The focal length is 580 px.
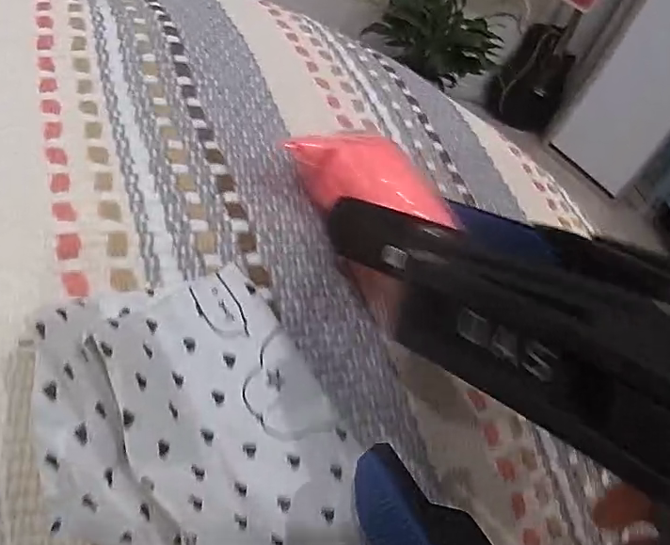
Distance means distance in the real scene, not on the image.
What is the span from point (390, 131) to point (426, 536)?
214 mm

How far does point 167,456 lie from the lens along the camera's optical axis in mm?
125

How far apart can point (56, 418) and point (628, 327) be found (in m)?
0.123

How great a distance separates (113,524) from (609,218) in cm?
276.2

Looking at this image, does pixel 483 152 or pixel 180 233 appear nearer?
pixel 180 233

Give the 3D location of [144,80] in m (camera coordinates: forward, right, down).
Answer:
(0.215, -0.073, -0.079)

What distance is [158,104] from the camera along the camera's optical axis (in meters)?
0.209

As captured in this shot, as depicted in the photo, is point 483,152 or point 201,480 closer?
point 201,480

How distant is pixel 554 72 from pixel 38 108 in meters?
2.721

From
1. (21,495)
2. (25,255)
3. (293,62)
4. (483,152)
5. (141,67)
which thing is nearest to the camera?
(21,495)

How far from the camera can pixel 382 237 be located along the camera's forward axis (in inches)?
6.63

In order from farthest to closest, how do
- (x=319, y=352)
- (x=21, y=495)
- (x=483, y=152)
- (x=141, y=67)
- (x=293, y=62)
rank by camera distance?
1. (x=483, y=152)
2. (x=293, y=62)
3. (x=141, y=67)
4. (x=319, y=352)
5. (x=21, y=495)

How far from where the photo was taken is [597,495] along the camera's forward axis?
0.665ft

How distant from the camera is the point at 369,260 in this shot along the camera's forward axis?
0.179m

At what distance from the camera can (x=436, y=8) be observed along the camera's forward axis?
1.841 meters

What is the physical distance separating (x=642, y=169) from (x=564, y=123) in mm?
450

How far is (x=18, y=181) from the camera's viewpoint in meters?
0.158

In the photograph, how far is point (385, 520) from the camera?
0.344 ft

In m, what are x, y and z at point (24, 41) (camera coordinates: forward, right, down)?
(0.198, -0.120, -0.098)

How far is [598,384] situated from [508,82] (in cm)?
263.6

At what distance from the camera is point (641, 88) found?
2303 millimetres

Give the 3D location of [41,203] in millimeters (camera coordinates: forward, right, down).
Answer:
(158, -87, -22)

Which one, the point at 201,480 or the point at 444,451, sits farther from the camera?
the point at 444,451
